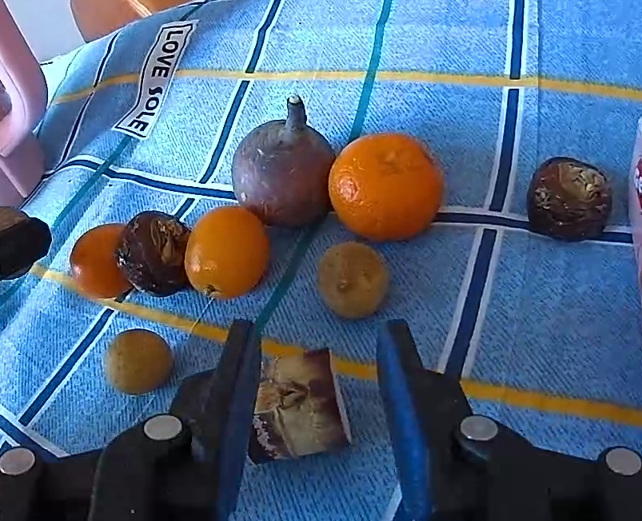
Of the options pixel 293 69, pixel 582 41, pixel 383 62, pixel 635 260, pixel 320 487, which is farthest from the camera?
pixel 293 69

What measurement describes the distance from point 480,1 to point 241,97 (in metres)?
0.151

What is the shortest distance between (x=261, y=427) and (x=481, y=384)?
0.235ft

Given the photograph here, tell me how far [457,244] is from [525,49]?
0.379ft

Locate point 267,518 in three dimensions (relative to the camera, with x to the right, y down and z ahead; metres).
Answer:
(-0.016, 0.082, 0.139)

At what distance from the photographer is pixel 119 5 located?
3.132 feet

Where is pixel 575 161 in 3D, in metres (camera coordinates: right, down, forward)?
(0.108, -0.040, 0.185)

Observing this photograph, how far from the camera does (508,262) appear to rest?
182mm

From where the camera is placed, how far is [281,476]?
14.8cm

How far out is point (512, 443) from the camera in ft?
0.249

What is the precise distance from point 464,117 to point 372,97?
5.0 centimetres

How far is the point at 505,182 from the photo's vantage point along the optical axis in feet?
0.691

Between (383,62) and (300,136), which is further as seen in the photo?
(383,62)

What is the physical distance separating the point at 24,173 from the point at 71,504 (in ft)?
1.051

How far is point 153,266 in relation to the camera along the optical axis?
0.648ft

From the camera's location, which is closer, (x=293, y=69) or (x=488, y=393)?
(x=488, y=393)

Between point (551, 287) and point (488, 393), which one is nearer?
point (488, 393)

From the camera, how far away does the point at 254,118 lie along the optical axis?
0.273m

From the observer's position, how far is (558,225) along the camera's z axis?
17.7cm

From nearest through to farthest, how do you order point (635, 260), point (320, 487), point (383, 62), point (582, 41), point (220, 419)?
1. point (220, 419)
2. point (320, 487)
3. point (635, 260)
4. point (582, 41)
5. point (383, 62)

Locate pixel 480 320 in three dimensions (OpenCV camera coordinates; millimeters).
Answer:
(57, 22, 169)

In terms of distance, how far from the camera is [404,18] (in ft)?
0.822

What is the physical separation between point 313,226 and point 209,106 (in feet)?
0.386
